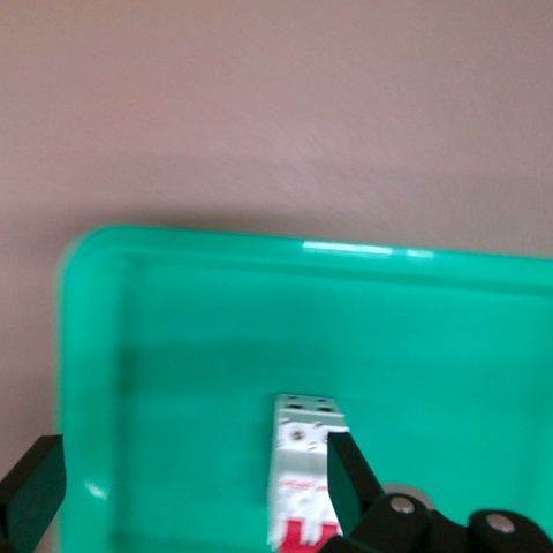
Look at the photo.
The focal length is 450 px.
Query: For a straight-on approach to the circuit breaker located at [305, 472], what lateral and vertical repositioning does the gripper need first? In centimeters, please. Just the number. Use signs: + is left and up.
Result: -5.3, -4.7
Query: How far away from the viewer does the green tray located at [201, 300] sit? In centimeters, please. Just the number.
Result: 27.7
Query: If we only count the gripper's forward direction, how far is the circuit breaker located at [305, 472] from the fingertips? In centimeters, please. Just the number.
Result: 5.8
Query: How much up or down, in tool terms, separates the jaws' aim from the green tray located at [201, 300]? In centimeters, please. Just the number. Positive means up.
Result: +3.3
